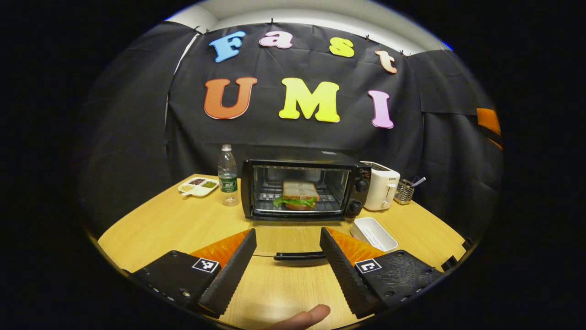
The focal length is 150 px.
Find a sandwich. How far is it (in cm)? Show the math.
Location: (300, 196)
Edges: (282, 194), (319, 197)
Size in the image = sqrt((319 - 282)^2 + (197 - 194)^2) = 37 px
Physical size ≈ 10.0 cm
Distance = focal length * physical size / size in the image = 150 * 10.0 / 37 = 40.5 cm
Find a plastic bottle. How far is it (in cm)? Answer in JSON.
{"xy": [226, 165], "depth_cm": 40.4}
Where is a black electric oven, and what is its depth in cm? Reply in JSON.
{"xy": [275, 165], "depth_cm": 32.6}
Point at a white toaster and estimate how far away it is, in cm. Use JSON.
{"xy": [385, 178], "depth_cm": 38.9}
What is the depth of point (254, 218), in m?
0.36
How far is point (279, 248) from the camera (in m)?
0.28
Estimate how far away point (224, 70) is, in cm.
61.2
